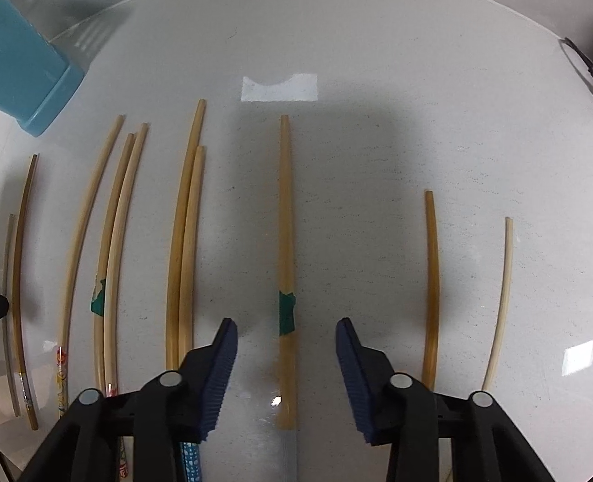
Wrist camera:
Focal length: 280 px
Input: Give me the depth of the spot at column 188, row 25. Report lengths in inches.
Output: 6.7 in
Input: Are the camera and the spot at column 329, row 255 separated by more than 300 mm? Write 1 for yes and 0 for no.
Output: 0
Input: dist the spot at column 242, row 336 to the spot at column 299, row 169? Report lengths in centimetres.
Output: 8.9 cm
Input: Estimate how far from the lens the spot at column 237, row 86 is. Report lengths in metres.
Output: 0.155 m
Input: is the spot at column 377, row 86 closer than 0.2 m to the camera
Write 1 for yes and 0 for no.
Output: 1
